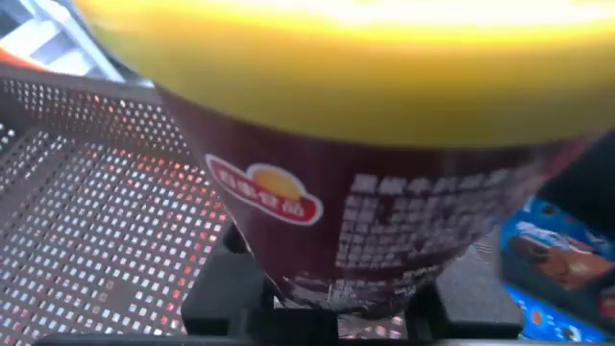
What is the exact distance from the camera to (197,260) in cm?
30.3

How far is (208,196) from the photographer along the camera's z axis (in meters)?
0.334

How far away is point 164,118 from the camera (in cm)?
30.9

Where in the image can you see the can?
[385, 221]

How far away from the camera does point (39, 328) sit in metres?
0.290
